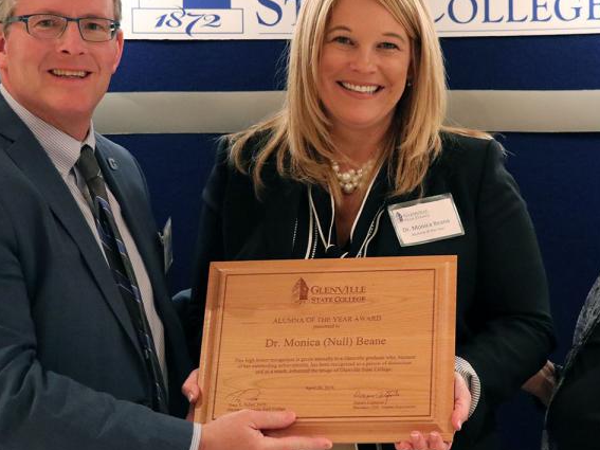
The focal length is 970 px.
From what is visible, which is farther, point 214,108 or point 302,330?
point 214,108

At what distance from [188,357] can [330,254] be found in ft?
1.49

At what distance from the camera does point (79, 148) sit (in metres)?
2.28

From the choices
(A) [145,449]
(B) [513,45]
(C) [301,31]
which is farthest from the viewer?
(B) [513,45]

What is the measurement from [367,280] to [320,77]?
0.55 meters

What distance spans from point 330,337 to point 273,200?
44 centimetres

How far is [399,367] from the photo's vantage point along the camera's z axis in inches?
80.1

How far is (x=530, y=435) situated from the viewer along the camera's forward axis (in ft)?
11.4

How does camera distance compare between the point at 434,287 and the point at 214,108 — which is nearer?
the point at 434,287

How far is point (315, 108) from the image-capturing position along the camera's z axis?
2.38m

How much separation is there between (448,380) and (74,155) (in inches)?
39.0

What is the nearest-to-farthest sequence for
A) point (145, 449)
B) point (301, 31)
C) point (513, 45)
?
point (145, 449) → point (301, 31) → point (513, 45)

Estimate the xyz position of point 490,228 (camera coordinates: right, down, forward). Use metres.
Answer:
(0.45, 0.01, 2.29)

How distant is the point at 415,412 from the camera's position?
6.54 feet

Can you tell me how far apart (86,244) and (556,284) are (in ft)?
6.13

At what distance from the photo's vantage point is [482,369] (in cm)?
219

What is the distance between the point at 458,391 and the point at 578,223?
1.46 m

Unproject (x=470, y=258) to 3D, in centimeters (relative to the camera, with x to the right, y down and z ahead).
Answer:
(40, 8, 228)

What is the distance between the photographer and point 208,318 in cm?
216

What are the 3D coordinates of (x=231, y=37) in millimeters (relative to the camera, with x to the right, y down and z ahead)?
(-235, -642, 3333)

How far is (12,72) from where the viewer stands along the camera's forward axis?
2.24 meters

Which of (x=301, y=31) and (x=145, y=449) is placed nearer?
(x=145, y=449)

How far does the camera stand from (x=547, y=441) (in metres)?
2.57
